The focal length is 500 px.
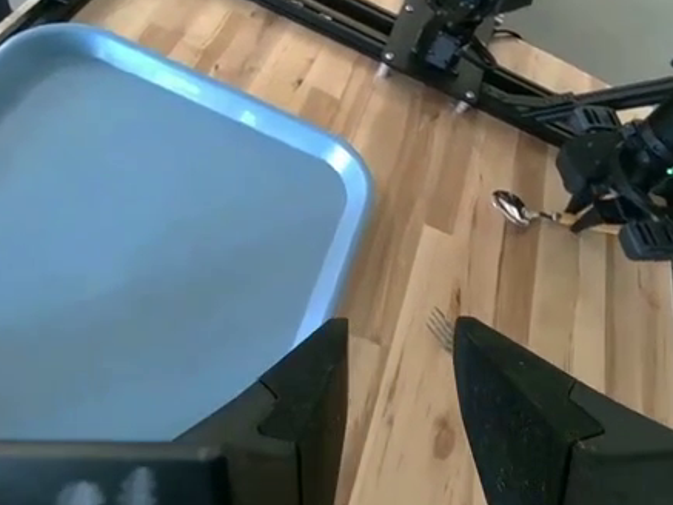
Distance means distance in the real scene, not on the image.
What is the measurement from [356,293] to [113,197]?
225 mm

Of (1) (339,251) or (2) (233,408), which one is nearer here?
(2) (233,408)

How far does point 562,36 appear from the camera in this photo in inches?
88.72

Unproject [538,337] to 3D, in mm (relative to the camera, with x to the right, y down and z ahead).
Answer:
(201, 85, 485)

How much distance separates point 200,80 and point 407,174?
230 mm

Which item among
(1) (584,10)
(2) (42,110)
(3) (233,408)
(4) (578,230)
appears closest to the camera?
(3) (233,408)

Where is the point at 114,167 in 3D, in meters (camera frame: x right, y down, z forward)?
(-0.194, -0.075, 0.446)

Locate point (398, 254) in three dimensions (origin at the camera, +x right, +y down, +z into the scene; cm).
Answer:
(6.1, 0.2, 48.7)

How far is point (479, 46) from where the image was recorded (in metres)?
0.612

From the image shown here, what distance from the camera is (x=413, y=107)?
0.591 metres

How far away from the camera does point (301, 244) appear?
46.2 centimetres

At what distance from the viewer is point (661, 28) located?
2.559 m

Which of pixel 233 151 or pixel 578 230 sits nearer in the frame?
pixel 233 151

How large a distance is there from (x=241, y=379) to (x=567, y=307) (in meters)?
0.343

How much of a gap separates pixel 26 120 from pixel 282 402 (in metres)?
0.477

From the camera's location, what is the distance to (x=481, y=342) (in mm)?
89

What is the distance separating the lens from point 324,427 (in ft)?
0.234

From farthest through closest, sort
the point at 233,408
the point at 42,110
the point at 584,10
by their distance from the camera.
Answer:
the point at 584,10 > the point at 42,110 > the point at 233,408

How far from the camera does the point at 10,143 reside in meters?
0.429

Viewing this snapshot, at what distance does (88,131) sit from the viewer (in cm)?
45.5

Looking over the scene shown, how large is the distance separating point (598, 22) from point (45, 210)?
108.53 inches

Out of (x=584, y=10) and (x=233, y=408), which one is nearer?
(x=233, y=408)

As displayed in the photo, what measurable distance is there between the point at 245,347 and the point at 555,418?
361 millimetres
